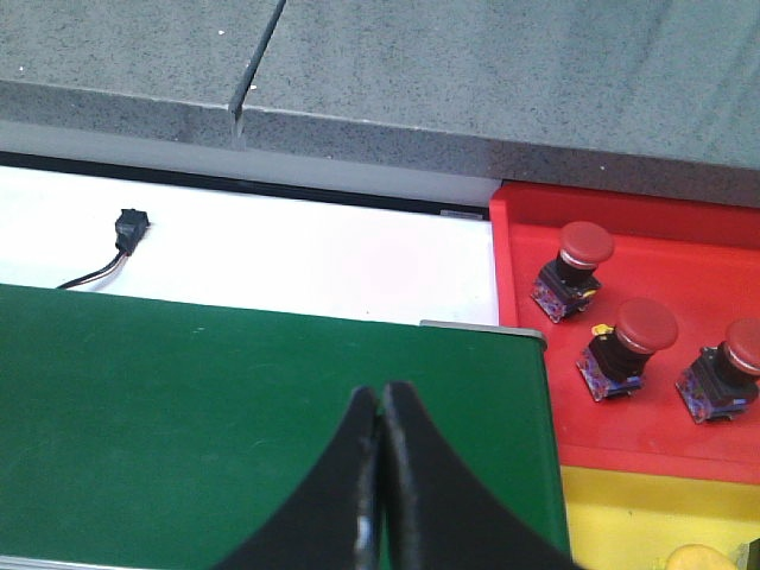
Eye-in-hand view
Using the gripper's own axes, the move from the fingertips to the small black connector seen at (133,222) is 200 millimetres left, 59 millimetres down and 366 millimetres forward.
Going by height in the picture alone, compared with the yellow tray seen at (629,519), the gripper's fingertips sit higher.
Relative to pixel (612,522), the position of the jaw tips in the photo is higher.
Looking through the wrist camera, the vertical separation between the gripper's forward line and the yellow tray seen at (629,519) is 195 millimetres down.
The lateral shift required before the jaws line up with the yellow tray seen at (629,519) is 152 millimetres right.
